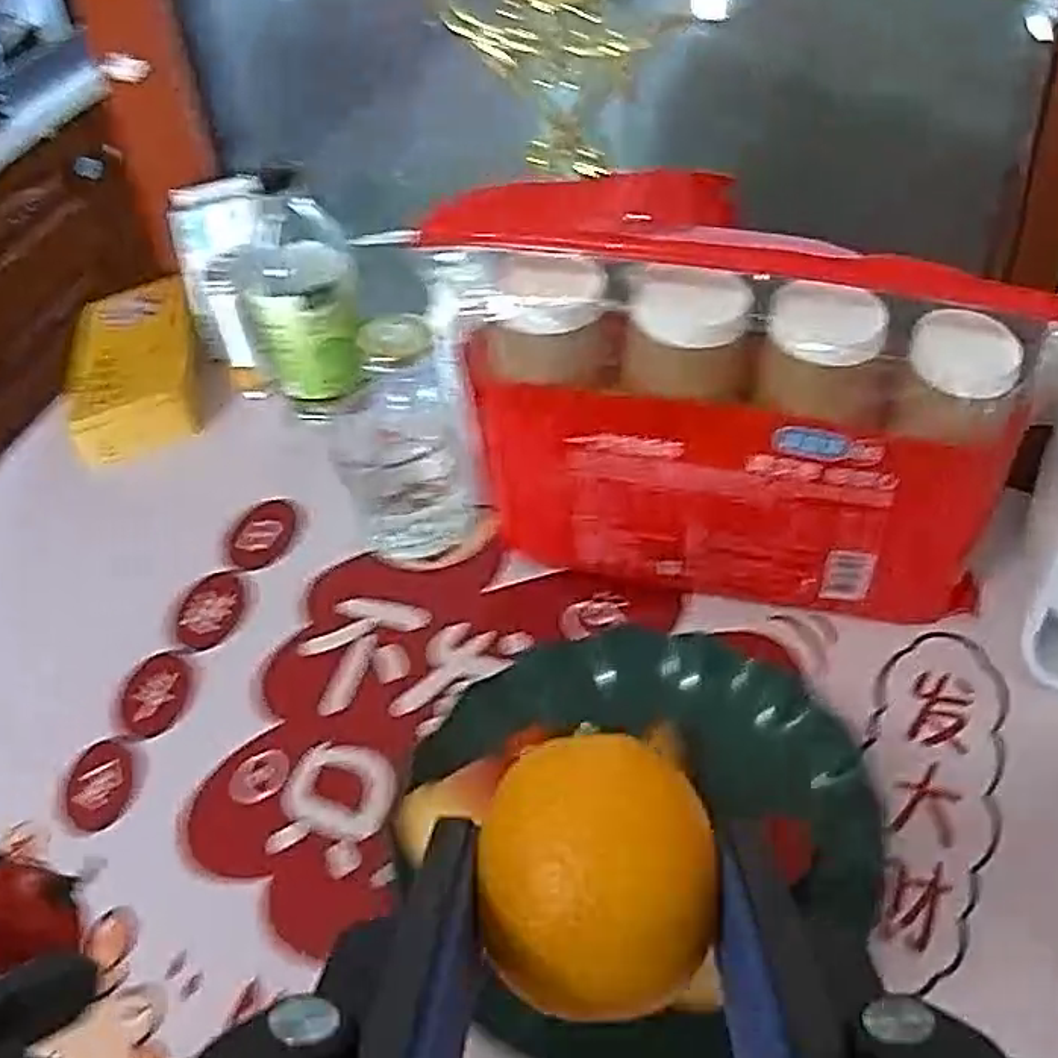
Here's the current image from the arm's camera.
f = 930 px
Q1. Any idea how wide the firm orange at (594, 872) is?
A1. 2.9 cm

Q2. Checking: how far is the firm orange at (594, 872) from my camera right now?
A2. 10.1 cm

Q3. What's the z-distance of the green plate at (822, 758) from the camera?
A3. 45.7 cm

